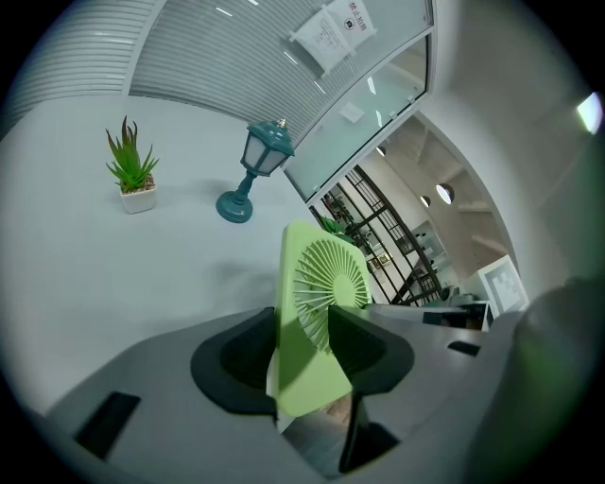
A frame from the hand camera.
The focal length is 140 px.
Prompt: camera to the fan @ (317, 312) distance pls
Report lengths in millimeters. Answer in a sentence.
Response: The distance from the camera to the fan @ (317, 312) is 104 mm.

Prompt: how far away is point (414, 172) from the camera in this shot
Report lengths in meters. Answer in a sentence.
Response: Point (414, 172) appears at a camera distance of 3.942 m.

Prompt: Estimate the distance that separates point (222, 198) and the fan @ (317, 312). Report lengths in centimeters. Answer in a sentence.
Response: The direct distance between point (222, 198) and the fan @ (317, 312) works out to 25.4 cm.

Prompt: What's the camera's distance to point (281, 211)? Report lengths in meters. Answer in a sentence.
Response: Relative to the camera, point (281, 211) sits at a depth of 0.376 m.

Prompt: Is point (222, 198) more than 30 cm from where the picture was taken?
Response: No.

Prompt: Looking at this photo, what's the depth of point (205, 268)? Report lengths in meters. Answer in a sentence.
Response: Seen from the camera, point (205, 268) lies at a depth of 0.181 m.

